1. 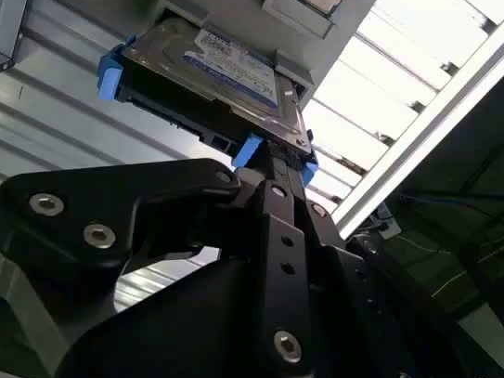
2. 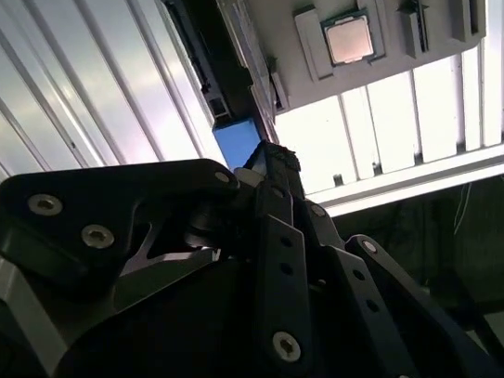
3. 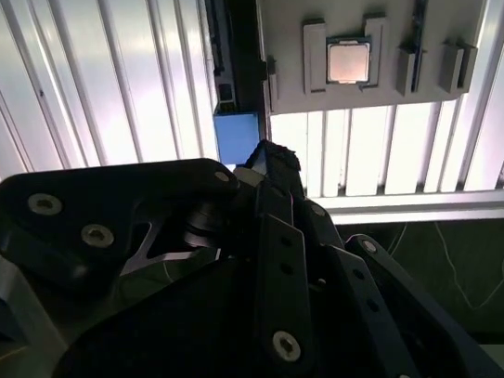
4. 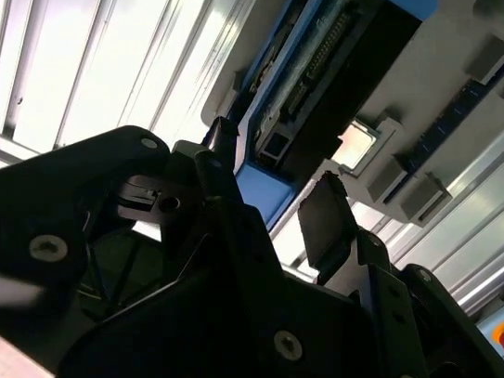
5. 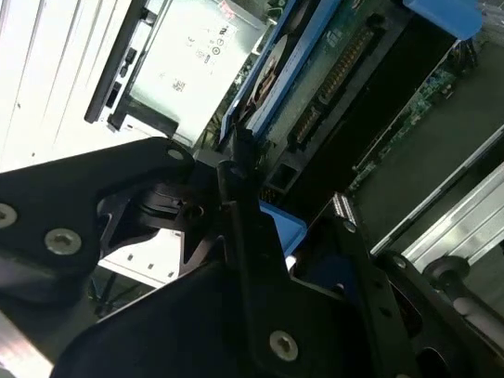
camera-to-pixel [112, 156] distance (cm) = 9.5
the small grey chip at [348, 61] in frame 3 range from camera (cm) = 29.5
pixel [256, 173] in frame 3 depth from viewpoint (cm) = 13.7
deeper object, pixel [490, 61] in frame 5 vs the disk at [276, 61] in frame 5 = pixel [490, 61] in frame 5
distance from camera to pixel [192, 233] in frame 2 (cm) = 10.7
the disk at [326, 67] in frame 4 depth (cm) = 11.4
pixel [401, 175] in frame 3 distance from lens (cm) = 37.1
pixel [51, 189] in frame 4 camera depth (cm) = 7.5
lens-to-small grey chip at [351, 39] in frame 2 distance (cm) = 28.5
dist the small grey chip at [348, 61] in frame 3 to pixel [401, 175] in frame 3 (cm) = 13.8
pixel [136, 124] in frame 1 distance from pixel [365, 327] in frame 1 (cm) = 31.7
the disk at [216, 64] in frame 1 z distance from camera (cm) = 21.9
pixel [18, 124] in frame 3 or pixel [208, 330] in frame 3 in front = pixel [208, 330] in frame 3
